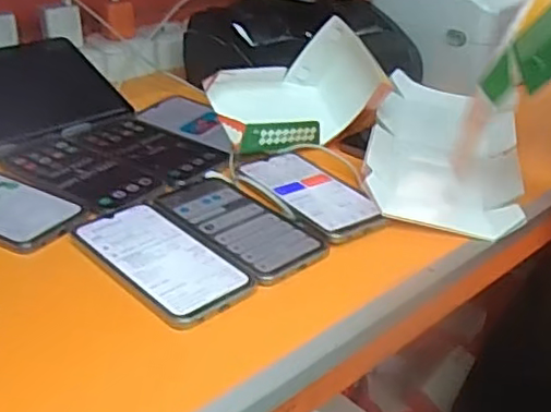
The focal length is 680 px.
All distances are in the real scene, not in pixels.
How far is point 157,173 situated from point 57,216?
11.5 cm

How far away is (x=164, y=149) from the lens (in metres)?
0.770

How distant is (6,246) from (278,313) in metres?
0.243

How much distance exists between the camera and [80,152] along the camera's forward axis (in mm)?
758

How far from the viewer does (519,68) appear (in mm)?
517

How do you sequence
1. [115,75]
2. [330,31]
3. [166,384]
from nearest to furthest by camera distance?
1. [166,384]
2. [330,31]
3. [115,75]

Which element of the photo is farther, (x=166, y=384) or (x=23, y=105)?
(x=23, y=105)

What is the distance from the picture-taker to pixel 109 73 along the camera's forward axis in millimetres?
971

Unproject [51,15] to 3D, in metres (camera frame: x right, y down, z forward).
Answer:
(-0.288, -0.247, 0.922)

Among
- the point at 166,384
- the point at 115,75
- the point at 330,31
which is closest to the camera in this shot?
the point at 166,384

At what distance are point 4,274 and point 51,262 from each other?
0.119 feet

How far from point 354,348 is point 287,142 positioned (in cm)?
31.3

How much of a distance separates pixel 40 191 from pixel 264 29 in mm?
414

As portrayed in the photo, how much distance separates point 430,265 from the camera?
23.46 inches

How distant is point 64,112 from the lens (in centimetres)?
85.4

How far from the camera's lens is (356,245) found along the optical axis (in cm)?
61.9

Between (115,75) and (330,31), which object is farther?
(115,75)

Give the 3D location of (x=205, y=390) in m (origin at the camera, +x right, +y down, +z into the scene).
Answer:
(-0.052, 0.142, 0.532)

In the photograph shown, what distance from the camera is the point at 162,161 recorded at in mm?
745

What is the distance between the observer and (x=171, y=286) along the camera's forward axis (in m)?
0.557

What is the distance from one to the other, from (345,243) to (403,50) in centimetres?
43.4

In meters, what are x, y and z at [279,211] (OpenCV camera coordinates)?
(0.006, 0.006, 0.652)
